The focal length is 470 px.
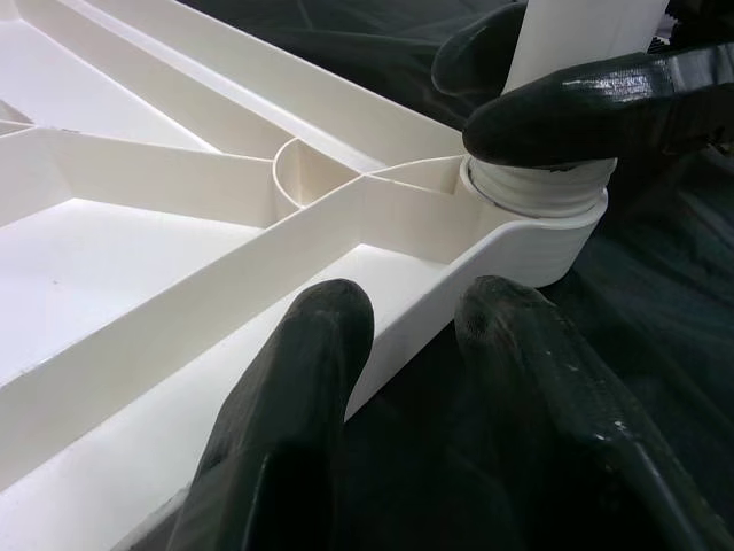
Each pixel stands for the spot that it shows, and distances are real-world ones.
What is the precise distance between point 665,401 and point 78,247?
0.648ft

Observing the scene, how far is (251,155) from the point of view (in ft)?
0.65

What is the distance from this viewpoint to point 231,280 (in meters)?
0.14

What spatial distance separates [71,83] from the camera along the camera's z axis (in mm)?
245

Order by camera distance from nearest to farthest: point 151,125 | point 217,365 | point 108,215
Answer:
point 217,365
point 108,215
point 151,125

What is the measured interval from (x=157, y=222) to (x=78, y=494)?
9.9 centimetres

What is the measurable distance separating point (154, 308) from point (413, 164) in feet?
0.33

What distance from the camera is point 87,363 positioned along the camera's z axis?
11.2cm

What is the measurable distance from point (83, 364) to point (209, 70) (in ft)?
0.64

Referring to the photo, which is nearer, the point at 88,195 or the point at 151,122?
the point at 88,195

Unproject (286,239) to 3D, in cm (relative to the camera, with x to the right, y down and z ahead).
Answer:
(-2.7, -1.1, 14.5)

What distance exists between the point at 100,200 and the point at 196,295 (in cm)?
8.6

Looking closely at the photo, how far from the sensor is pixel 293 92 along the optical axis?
8.84 inches

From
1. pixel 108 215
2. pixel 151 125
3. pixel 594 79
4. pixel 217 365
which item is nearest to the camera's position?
pixel 594 79

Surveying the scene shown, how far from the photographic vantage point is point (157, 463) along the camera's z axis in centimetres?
11.8

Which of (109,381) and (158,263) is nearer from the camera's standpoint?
(109,381)

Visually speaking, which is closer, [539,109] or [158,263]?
[539,109]

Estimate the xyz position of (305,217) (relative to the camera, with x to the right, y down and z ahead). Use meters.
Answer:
(-0.021, -0.018, 0.147)

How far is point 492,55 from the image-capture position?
0.16m

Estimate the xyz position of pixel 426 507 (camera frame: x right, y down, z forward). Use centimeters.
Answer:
(1.3, 5.4, 10.7)

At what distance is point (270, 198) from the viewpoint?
169 millimetres

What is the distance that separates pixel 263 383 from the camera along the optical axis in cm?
6.3

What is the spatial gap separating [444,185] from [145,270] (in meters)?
0.11
